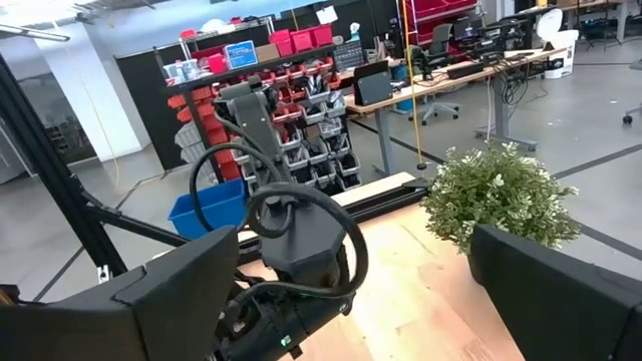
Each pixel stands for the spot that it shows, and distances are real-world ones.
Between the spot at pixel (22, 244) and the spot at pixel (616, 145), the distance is 5.53 metres.
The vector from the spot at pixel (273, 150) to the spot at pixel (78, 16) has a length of 5.77 metres.
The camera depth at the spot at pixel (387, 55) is 4.67 metres.
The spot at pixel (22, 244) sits 3.30 metres from the camera.
